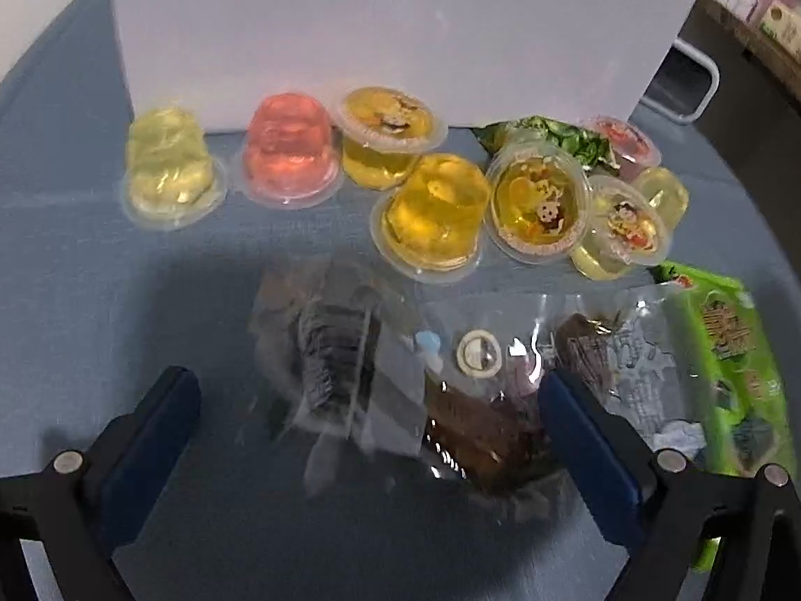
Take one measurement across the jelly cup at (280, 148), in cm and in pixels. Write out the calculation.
True span ≈ 4.4 cm
Edge pixels: (270, 97), (294, 209)
Span in pixels = sqrt((294 - 270)^2 + (209 - 97)^2) = 115 px
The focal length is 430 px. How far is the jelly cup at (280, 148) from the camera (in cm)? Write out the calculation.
Distance = focal length * true span / span in pixels = 430 * 4.4 / 115 = 16.5 cm
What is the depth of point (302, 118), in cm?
15.2
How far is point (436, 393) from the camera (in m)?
0.118
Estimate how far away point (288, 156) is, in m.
0.156
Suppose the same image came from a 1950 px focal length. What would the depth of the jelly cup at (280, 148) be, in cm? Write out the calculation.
Distance = focal length * true span / span in pixels = 1950 * 4.4 / 115 = 74.6 cm
